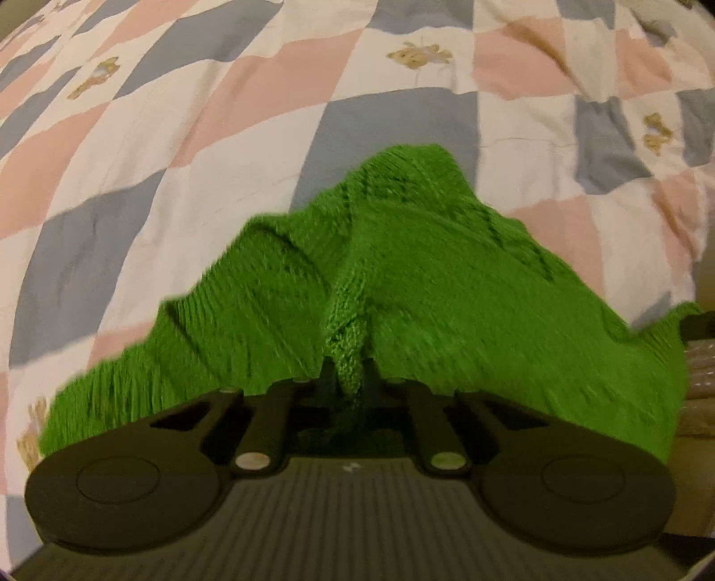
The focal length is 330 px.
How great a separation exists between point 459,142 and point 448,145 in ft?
0.03

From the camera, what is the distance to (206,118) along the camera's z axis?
227 mm

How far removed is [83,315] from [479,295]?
0.815ft

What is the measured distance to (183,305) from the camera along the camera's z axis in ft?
0.56

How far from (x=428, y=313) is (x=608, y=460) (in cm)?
10.1

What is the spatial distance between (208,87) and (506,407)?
310 millimetres

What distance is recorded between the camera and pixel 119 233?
0.646 ft

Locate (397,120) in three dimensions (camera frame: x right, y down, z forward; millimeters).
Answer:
(31, -118, 213)

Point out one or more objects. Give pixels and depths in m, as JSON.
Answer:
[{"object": "checked bear-print quilt", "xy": [178, 133], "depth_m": 0.221}]

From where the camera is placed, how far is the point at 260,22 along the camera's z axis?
26.1cm

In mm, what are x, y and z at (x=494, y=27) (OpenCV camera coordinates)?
(163, -304, 274)

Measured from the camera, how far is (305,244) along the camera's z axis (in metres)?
0.17

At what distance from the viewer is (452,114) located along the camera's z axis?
0.22 meters

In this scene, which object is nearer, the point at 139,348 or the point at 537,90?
the point at 139,348

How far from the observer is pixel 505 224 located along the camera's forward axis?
165 mm

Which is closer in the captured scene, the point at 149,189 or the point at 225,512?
the point at 225,512

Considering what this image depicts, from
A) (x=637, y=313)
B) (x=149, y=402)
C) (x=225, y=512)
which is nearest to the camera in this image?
(x=225, y=512)

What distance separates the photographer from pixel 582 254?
197mm
